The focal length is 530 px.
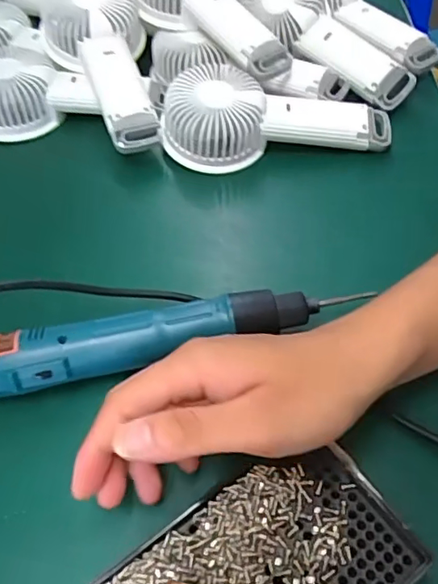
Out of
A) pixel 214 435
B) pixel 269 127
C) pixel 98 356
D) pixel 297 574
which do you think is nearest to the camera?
pixel 214 435

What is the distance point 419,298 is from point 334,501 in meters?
0.11

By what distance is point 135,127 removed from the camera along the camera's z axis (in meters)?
0.42

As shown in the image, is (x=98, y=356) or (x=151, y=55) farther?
(x=151, y=55)

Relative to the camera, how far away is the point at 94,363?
308 millimetres

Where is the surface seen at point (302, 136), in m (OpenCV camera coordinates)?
(0.066, -0.123, 0.422)

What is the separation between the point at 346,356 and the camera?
0.24 meters

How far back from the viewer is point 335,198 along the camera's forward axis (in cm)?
41.6

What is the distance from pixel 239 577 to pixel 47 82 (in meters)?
0.40

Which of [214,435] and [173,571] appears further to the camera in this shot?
[173,571]

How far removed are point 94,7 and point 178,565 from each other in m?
0.41

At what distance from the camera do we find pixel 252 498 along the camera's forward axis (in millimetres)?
267

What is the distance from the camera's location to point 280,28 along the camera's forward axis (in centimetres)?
47.2

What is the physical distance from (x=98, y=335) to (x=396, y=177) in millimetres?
267

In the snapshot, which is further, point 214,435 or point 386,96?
point 386,96

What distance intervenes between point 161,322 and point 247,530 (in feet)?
0.39

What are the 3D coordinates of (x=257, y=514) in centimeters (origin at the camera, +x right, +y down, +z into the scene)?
(1.9, 11.0, 26.2)

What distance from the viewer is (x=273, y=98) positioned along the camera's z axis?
0.43m

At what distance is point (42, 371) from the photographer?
297 millimetres

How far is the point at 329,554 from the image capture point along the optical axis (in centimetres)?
25.0

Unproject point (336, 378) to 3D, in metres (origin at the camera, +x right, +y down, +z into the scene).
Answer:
(0.053, 0.039, 0.240)

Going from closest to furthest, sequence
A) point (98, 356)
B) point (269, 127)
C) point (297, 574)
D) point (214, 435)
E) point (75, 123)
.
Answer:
1. point (214, 435)
2. point (297, 574)
3. point (98, 356)
4. point (269, 127)
5. point (75, 123)

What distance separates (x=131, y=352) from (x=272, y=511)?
116 millimetres
